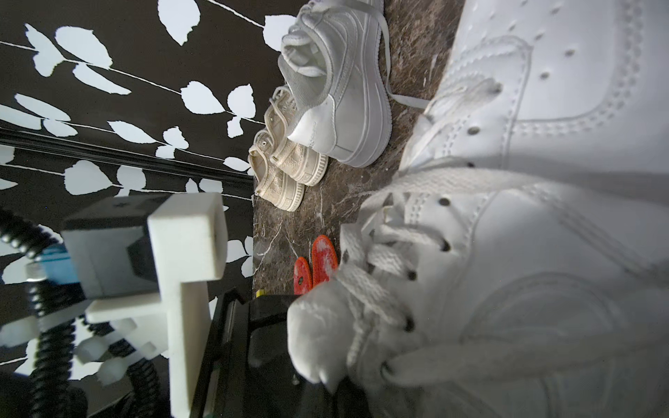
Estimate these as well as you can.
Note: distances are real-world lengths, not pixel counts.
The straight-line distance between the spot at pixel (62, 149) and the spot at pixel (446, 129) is 0.986 meters.
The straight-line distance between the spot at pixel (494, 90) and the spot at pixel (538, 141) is 0.030 meters.
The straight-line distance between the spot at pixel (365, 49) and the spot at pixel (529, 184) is 0.267 meters.
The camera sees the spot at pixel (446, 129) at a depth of 0.104 meters.
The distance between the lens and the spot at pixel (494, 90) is 0.092 meters.
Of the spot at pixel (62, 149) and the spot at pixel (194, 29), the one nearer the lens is the spot at pixel (194, 29).
